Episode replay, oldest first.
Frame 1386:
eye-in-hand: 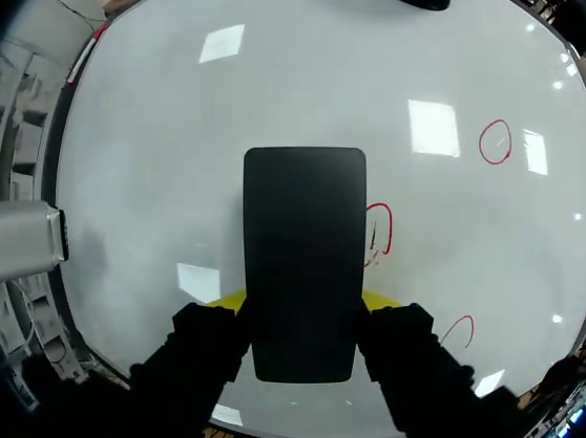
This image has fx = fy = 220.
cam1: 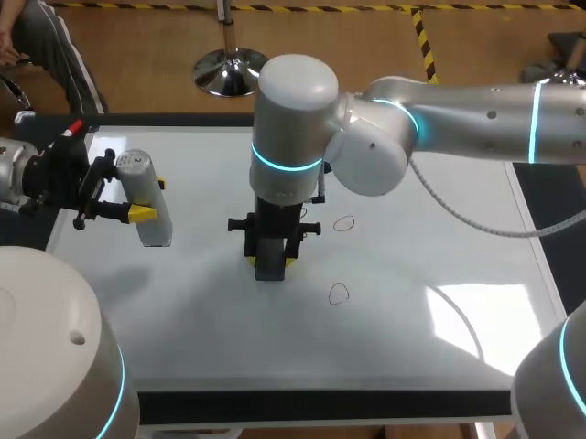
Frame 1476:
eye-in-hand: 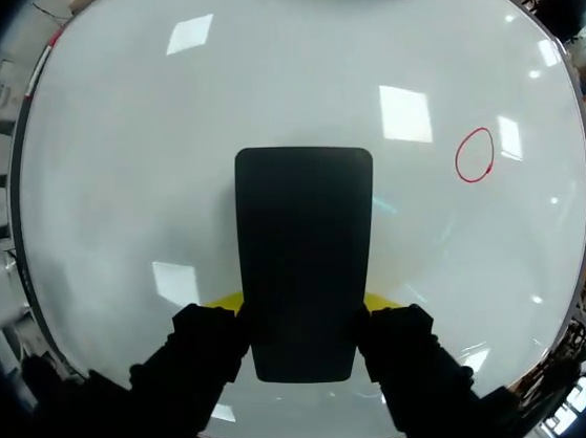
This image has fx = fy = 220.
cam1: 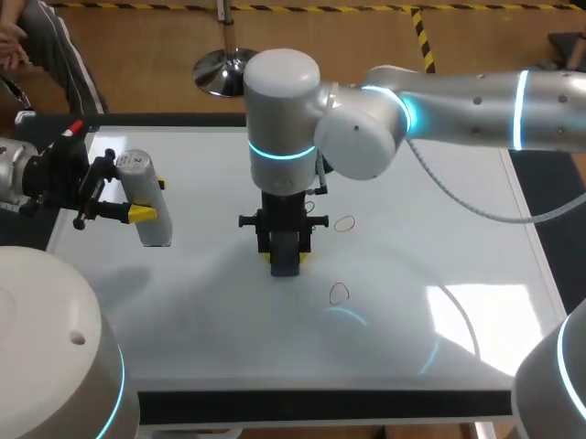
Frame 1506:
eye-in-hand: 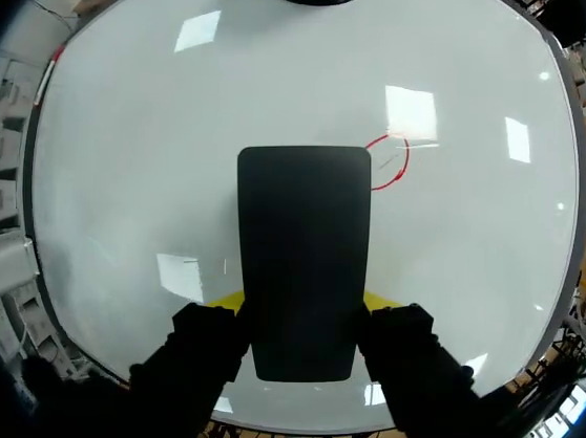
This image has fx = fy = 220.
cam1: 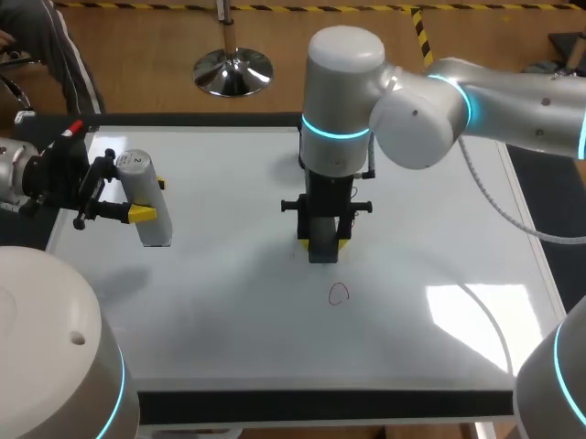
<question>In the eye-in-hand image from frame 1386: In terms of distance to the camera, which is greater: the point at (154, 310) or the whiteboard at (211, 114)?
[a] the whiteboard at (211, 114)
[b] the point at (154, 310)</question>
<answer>[b]</answer>
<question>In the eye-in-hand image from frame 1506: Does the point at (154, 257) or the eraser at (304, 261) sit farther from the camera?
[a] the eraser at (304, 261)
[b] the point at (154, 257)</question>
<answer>[b]</answer>
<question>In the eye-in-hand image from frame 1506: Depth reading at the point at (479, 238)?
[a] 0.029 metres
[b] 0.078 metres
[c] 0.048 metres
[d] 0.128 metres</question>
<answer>[d]</answer>
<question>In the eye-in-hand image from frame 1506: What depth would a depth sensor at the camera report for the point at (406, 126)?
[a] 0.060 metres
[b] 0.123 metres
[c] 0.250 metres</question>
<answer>[b]</answer>
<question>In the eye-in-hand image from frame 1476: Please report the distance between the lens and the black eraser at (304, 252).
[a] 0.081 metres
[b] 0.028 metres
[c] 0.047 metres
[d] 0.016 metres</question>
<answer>[a]</answer>
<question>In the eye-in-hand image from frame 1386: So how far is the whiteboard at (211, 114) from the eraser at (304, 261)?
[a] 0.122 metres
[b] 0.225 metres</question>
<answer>[a]</answer>
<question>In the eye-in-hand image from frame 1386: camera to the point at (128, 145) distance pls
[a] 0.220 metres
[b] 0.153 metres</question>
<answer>[b]</answer>
